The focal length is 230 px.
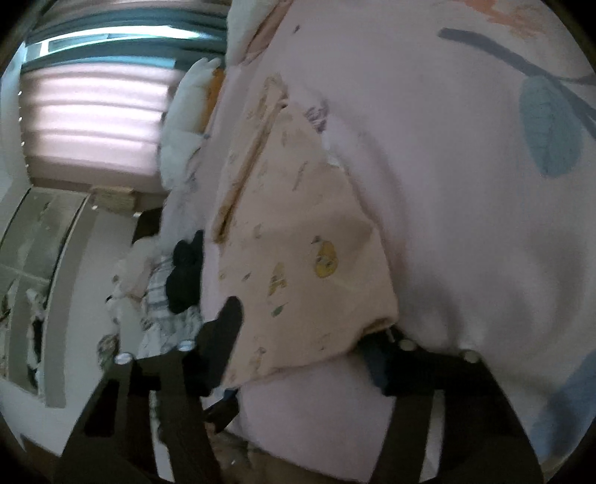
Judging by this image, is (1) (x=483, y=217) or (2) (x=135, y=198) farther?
(2) (x=135, y=198)

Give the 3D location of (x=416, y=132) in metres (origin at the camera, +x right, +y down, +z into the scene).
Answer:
(0.068, -0.064, 0.108)

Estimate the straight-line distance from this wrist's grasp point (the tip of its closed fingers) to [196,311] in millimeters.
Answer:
754

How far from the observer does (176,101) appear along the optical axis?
2.043 ft

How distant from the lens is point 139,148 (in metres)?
1.269

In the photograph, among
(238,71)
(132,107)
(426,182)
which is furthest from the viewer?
(132,107)

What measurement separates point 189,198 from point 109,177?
109.4 cm

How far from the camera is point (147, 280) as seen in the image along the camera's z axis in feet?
3.205

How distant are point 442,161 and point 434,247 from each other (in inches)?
1.73

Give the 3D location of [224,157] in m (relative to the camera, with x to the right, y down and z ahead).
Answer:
(-0.220, -0.256, 0.620)

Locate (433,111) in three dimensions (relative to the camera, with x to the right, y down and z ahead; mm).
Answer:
(75, -74, 96)

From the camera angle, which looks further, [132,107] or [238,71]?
[132,107]

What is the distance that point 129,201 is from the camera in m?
1.356

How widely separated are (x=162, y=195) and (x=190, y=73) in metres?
1.225

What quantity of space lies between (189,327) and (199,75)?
922 millimetres

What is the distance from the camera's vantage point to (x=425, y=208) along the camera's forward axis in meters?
0.104

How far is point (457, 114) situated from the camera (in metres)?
0.083

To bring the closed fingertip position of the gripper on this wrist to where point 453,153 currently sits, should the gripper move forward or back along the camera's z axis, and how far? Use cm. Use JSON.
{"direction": "back", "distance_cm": 4.1}

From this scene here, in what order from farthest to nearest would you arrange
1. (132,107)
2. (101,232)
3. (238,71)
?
(101,232)
(132,107)
(238,71)

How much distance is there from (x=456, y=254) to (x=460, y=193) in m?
0.029

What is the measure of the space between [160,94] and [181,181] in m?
0.892

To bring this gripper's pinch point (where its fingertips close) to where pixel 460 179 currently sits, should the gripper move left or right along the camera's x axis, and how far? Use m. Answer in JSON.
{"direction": "right", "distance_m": 0.075}

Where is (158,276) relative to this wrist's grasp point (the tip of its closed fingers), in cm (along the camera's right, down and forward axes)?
(-68.2, 12.0, 83.2)

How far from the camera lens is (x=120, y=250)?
1317 mm

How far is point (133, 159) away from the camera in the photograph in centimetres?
129.5

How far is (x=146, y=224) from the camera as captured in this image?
1386mm

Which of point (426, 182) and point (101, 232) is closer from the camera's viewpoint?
point (426, 182)
